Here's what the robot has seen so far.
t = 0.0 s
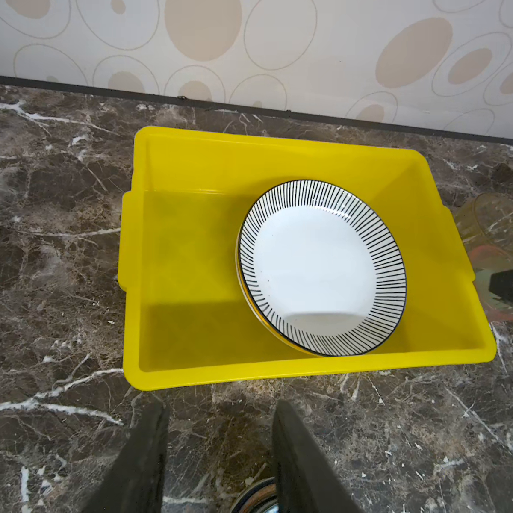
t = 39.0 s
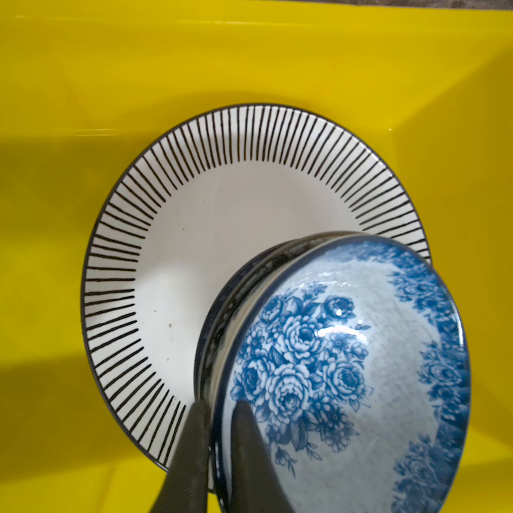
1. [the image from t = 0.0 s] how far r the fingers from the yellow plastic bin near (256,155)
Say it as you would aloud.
thirty centimetres
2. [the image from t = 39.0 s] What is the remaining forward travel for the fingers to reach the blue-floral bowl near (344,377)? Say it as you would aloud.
three centimetres
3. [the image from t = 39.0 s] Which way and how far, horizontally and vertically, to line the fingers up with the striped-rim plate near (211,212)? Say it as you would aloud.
left by zero centimetres, up by three centimetres
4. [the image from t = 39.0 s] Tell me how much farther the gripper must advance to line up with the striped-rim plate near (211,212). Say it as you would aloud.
eleven centimetres
